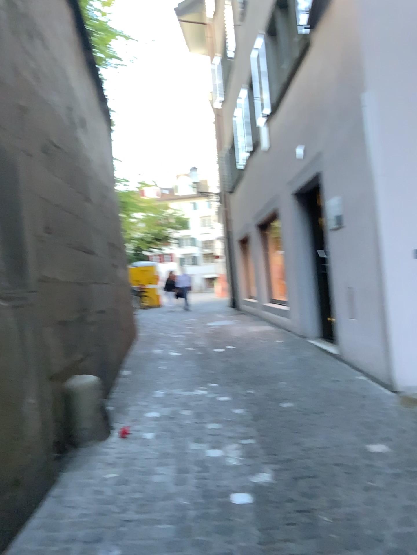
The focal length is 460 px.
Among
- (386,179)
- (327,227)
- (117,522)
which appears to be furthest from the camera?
(327,227)

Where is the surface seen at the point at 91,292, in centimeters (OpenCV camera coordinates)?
(-96, 18, 384)

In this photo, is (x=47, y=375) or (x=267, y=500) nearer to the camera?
(x=267, y=500)

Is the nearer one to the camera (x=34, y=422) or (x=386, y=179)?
(x=34, y=422)

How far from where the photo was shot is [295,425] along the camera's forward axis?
333 cm

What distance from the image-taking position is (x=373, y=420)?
3320 millimetres

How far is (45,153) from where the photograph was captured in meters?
3.15

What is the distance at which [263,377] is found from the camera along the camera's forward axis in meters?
4.69

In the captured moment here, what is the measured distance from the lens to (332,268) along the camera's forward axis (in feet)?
13.7

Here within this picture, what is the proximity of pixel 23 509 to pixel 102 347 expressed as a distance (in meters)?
1.81

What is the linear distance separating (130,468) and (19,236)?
153 centimetres

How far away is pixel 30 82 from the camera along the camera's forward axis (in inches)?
121

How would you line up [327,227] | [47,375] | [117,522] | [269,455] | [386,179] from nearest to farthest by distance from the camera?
[117,522]
[47,375]
[269,455]
[386,179]
[327,227]

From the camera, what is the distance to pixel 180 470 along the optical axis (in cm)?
276

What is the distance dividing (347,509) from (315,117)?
346 centimetres

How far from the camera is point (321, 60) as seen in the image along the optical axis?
4.12 m

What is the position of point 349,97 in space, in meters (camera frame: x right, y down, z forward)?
(1.24, -1.52, 4.04)

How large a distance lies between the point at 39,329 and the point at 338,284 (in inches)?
103

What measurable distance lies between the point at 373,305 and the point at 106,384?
247cm

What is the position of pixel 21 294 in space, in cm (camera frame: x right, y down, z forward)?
(-93, 12, 232)

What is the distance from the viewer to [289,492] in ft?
7.87

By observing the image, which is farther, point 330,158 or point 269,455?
point 330,158

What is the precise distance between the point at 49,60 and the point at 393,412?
146 inches
